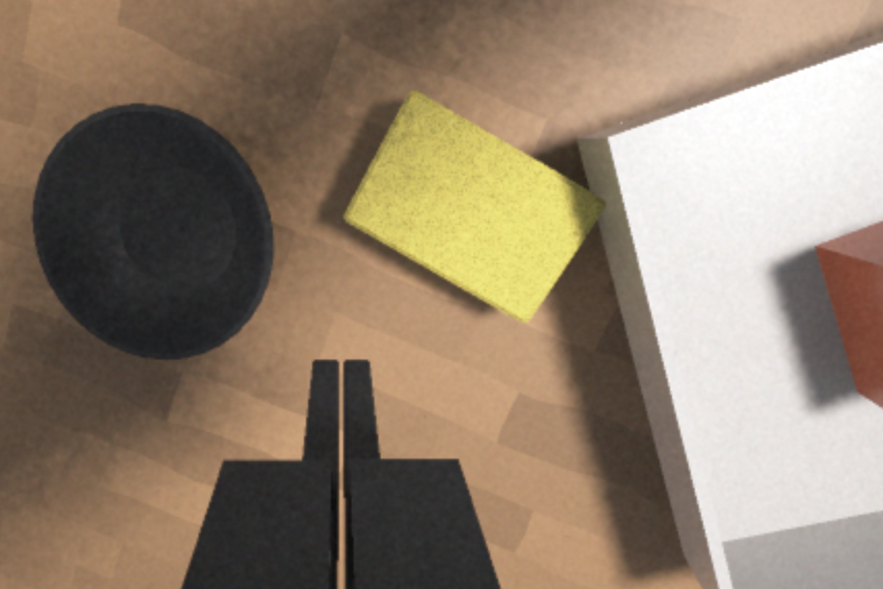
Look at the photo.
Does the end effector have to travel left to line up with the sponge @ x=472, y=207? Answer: no
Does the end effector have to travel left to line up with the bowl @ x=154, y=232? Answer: yes
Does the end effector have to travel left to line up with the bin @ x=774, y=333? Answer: no
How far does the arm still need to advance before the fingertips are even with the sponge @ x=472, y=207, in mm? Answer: 122 mm
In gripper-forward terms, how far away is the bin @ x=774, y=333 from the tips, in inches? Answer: 5 in
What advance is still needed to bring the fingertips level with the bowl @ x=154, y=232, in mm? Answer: 180 mm
